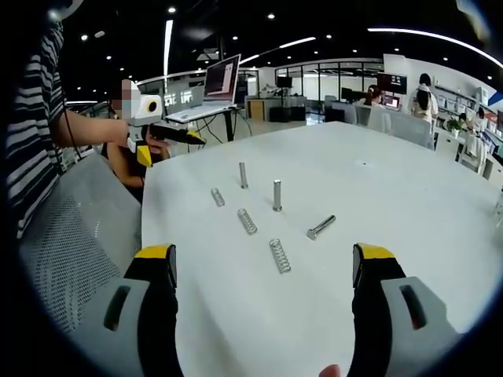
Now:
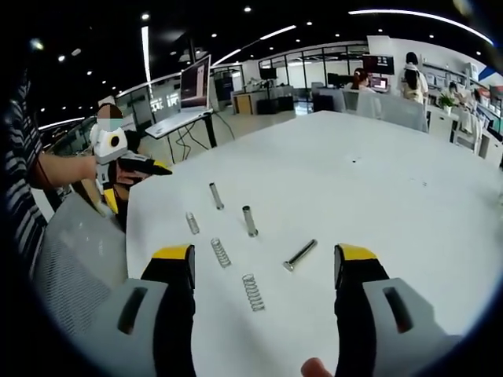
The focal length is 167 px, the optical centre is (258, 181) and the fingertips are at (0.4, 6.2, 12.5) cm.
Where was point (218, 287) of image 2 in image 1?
[247, 250]
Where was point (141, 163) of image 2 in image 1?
[173, 132]
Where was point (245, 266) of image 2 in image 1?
[271, 234]
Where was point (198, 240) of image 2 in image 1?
[223, 212]
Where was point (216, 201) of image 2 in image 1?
[242, 180]
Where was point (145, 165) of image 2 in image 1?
[178, 134]
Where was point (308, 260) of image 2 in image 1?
[328, 232]
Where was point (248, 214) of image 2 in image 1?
[278, 188]
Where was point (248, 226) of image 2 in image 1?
[275, 201]
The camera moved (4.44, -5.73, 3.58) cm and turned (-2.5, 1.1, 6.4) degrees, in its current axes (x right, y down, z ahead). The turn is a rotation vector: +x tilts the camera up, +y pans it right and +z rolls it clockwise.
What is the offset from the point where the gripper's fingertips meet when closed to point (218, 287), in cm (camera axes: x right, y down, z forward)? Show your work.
Match in image 1: (247, 250)
Lens distortion: too large to triangulate
Depth by eye ≈ 19.6 cm
Right of the camera ≈ -5.5 cm
Down from the camera ≈ 15.1 cm
Offset = (right, down, depth) − fingertips = (-5.5, 15.1, 19.6) − (0.4, 6.2, 12.5) = (-5.9, 8.9, 7.1) cm
Between the fingers? no
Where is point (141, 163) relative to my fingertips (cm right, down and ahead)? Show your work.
Match in image 1: (173, 132)
Lens distortion: too large to triangulate
Depth by eye ≈ 24.2 cm
Right of the camera ≈ -20.8 cm
Down from the camera ≈ -3.2 cm
Offset = (right, down, depth) − fingertips = (-20.8, -3.2, 24.2) − (0.4, 6.2, 12.5) = (-21.2, -9.4, 11.7) cm
Between the fingers? no
